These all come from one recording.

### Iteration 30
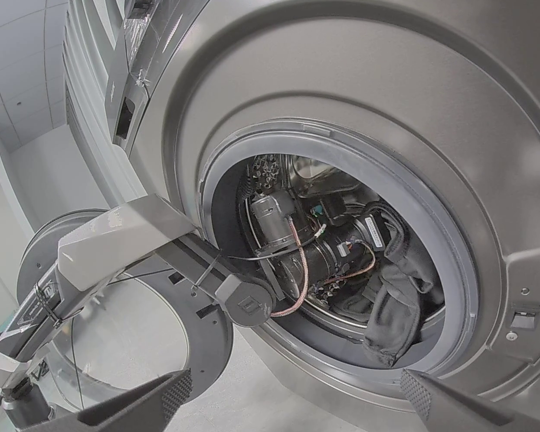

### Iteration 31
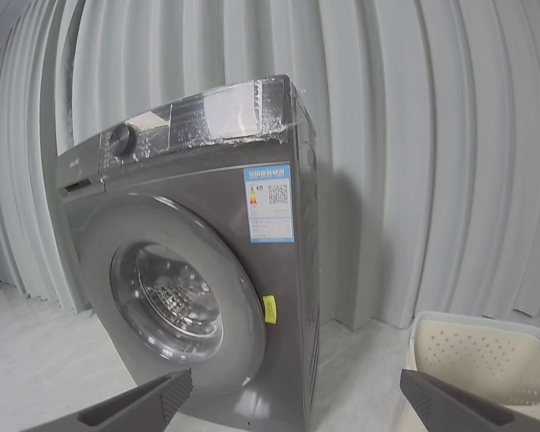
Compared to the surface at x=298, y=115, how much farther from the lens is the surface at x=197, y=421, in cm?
19.6cm
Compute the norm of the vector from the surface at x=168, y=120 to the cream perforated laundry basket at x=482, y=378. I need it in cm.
96.6cm
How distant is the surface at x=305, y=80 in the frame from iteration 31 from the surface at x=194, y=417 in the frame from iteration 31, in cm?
121.7cm
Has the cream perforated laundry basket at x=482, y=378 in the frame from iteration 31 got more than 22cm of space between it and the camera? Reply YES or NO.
YES
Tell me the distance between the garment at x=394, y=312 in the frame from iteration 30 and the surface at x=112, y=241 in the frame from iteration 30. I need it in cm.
35.3cm
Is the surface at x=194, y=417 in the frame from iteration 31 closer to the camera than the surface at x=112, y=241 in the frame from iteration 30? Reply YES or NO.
NO
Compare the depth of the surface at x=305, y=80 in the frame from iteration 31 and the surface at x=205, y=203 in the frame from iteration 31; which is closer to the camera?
the surface at x=205, y=203 in the frame from iteration 31
